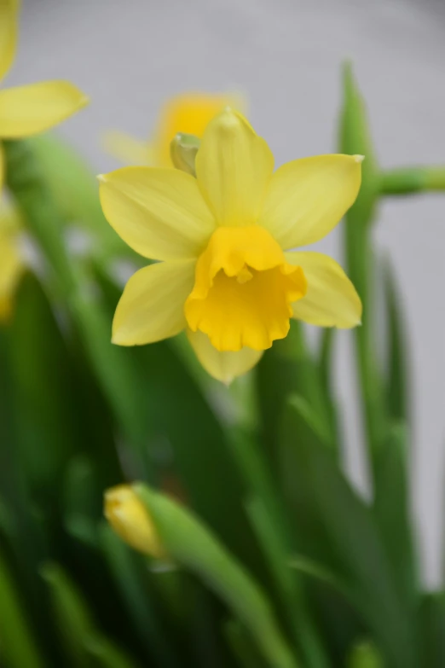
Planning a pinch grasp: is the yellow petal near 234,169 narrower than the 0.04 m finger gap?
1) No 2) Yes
2) Yes
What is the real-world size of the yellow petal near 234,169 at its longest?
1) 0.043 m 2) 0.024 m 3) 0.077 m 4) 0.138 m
2) 0.024 m
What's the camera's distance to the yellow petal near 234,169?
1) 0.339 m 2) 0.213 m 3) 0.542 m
2) 0.213 m
